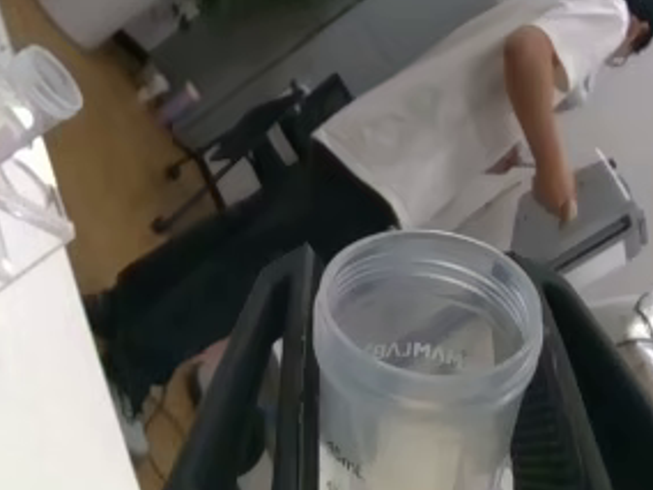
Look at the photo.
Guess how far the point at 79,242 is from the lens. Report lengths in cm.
207.9 centimeters

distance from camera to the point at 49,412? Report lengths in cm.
38.2 centimeters

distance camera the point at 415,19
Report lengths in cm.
341.9 centimeters

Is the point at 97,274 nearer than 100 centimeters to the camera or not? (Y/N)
N

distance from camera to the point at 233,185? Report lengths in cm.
356.4 centimeters

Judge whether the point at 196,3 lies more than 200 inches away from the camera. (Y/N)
N

